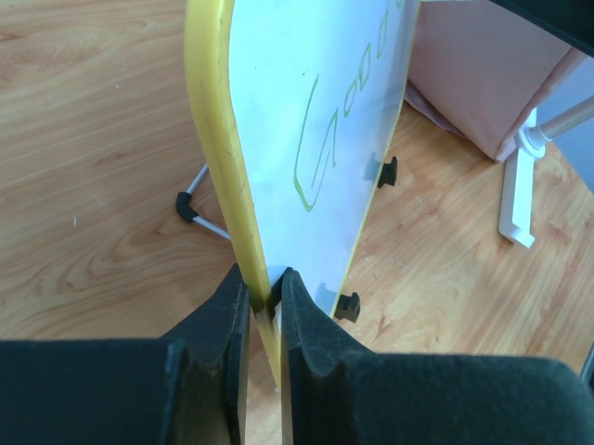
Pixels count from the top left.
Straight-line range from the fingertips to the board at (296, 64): 7.6 cm.
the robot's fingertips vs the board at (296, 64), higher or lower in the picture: Lower.
